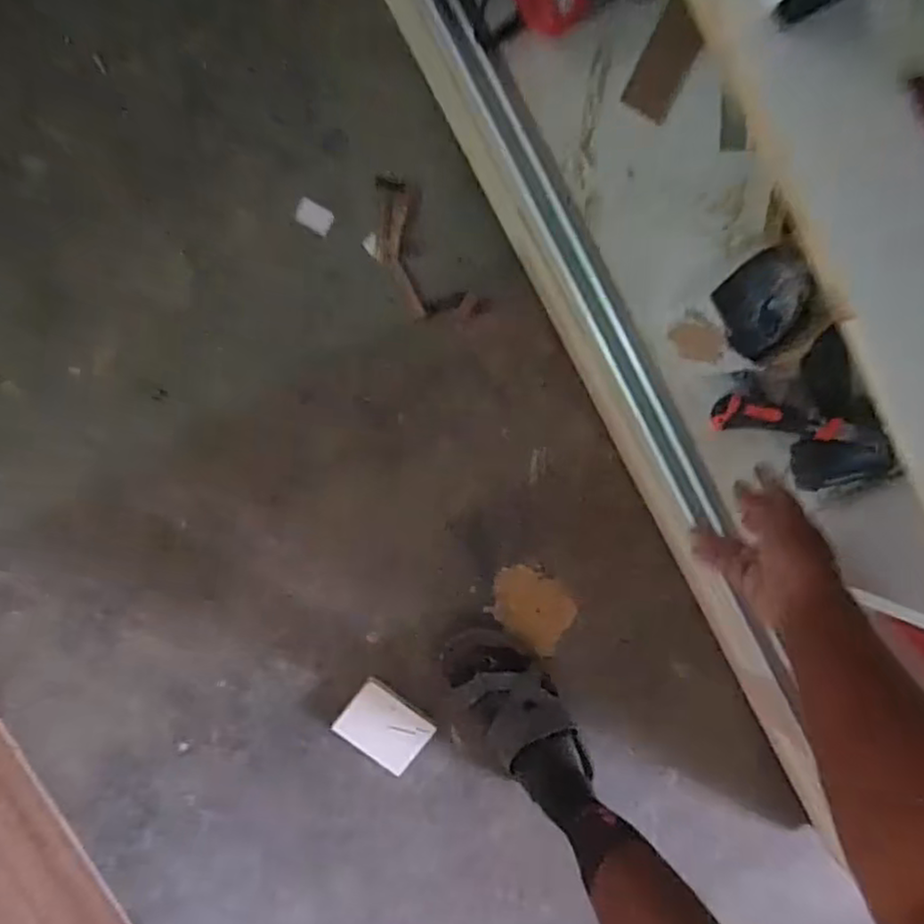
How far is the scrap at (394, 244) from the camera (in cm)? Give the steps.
Edges: (404, 186), (422, 318)
Actual size: about 16.6 cm
Size in the image = sqrt((422 - 404)^2 + (318 - 186)^2) = 133 px
Focal length: about 690 px
Distance = focal length * actual size / size in the image = 690 * 16.6 / 133 = 86.1 cm
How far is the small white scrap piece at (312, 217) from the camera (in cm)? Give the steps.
Edges: (296, 207), (331, 227)
Actual size: about 5.0 cm
Size in the image = sqrt((331 - 296)^2 + (227 - 207)^2) = 40 px
Distance = focal length * actual size / size in the image = 690 * 5.0 / 40 = 86.2 cm
